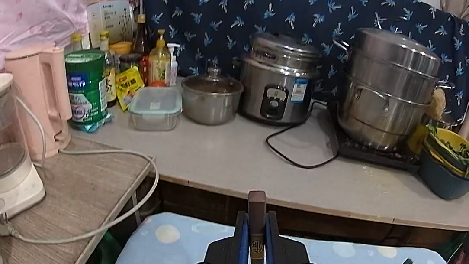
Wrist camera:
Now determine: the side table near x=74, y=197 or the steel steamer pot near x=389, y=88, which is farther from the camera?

The steel steamer pot is the farther one.

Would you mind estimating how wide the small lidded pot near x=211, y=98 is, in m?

0.173 metres wide.

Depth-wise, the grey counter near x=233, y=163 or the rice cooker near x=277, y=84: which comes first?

Looks like the grey counter.

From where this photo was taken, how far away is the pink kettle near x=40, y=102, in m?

0.414 metres.

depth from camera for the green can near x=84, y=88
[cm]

Close to 57.4 centimetres.

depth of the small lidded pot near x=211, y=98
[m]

0.740 metres or so.

